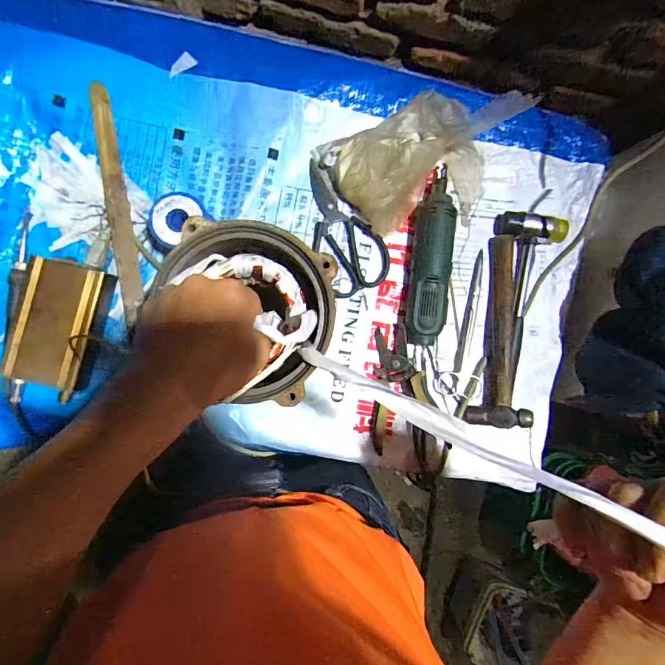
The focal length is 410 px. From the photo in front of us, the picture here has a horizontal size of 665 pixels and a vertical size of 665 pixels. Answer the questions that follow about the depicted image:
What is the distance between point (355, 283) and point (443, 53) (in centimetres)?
44.2

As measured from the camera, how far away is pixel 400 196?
49.4 centimetres

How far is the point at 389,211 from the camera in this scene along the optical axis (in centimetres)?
49.8

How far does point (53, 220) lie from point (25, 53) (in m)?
0.19

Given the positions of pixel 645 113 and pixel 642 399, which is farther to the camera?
pixel 645 113

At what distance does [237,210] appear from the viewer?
1.697 feet

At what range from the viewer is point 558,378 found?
0.56 m

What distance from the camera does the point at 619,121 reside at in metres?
0.65

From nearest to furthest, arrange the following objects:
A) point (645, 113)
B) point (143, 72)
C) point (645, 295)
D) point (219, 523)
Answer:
point (219, 523) < point (645, 295) < point (143, 72) < point (645, 113)

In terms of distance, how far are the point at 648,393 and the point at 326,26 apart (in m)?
0.69

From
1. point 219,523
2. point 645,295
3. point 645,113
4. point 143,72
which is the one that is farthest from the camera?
point 645,113

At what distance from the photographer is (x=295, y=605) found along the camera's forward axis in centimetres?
26.1

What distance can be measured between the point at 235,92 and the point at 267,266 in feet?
0.98

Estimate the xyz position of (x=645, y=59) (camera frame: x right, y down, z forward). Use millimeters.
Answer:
(445, -388, 582)

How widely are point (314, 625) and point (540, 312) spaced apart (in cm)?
45.3

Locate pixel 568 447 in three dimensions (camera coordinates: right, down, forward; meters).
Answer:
(0.319, 0.155, 0.552)

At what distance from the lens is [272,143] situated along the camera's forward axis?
511 mm

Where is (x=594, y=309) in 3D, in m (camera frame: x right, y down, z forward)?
(0.326, -0.029, 0.509)

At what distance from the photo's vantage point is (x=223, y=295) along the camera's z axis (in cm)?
27.7

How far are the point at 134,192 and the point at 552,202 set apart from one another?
1.748 ft

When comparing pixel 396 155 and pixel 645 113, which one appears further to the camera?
pixel 645 113

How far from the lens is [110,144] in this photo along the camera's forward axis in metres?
0.49

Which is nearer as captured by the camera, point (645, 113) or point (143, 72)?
point (143, 72)
